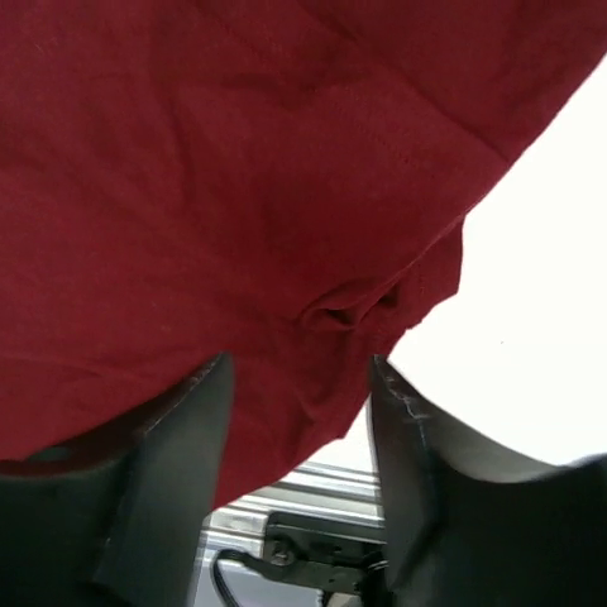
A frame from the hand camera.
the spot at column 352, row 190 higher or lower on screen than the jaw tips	higher
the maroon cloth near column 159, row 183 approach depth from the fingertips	0.081 meters
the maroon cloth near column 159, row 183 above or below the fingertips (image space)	above
